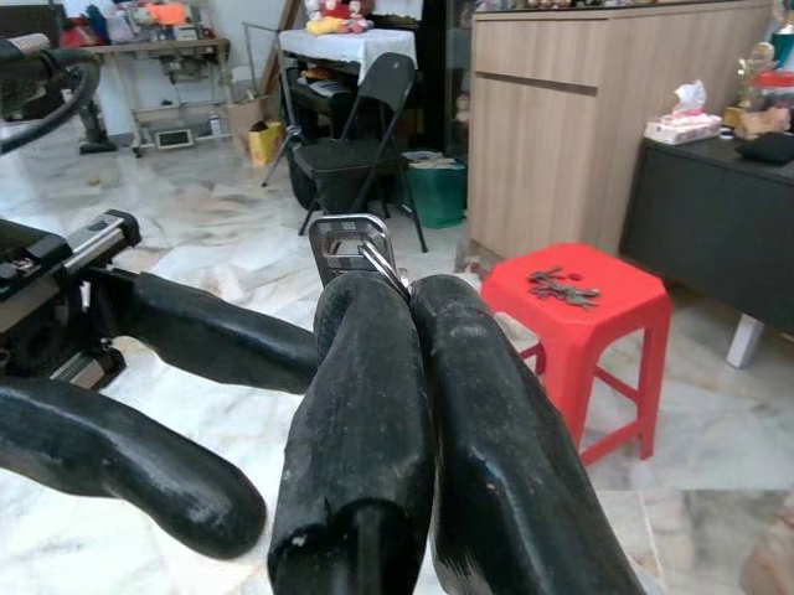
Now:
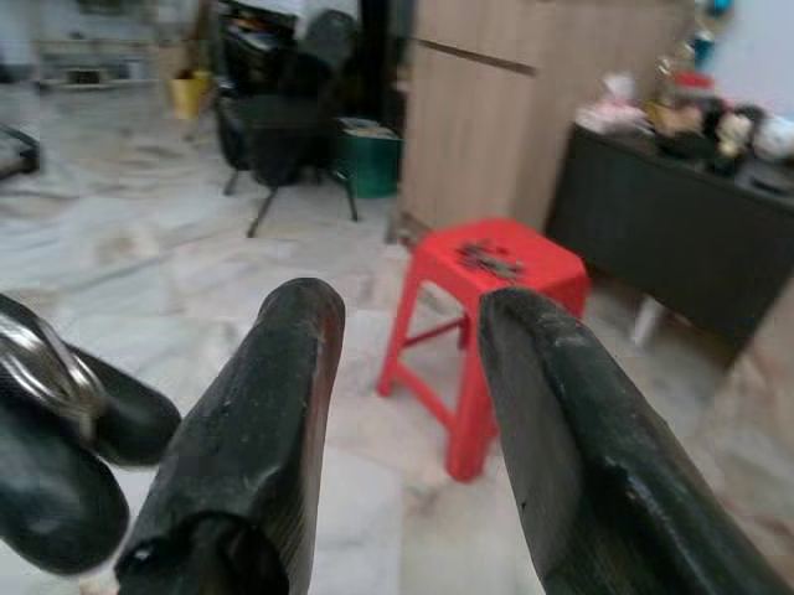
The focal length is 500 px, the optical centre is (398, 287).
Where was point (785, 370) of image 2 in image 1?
out of view
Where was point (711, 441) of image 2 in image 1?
out of view
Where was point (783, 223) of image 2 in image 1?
out of view
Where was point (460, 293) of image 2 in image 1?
[532, 321]
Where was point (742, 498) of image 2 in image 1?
out of view
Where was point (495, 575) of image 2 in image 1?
out of view
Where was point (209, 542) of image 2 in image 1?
on the gripper
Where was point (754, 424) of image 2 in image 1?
out of view
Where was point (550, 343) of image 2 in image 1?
on the gripper
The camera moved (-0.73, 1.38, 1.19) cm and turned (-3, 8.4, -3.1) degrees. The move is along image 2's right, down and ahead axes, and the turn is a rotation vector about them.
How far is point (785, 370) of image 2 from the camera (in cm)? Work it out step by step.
Same point in image 1: out of view, so can't triangulate
Depth: about 51.8 cm
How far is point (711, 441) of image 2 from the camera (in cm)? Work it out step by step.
Same point in image 1: out of view, so can't triangulate
Depth: about 58.8 cm
